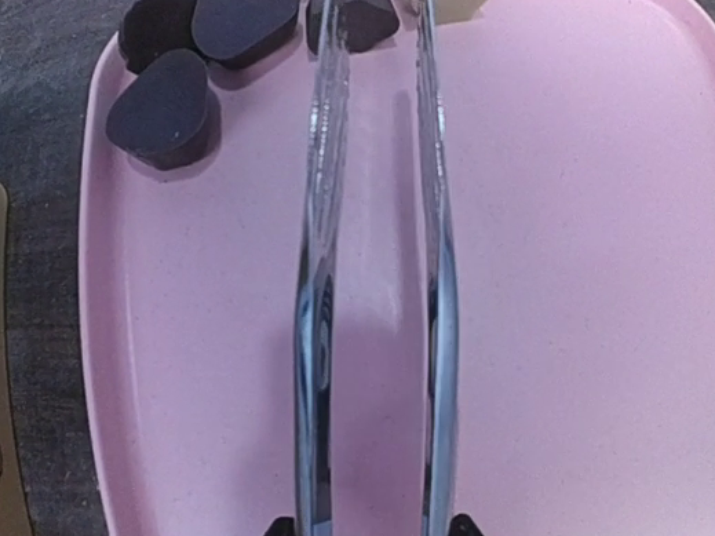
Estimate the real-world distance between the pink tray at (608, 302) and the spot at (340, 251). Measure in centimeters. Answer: 7.6 cm
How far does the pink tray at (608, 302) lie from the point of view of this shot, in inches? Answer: 4.7 in
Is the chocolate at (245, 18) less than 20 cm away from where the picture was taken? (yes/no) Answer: Yes
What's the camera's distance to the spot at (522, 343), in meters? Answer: 0.117 m
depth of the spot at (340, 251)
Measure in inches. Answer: 4.8 in
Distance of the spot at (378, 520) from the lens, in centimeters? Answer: 11.0 cm
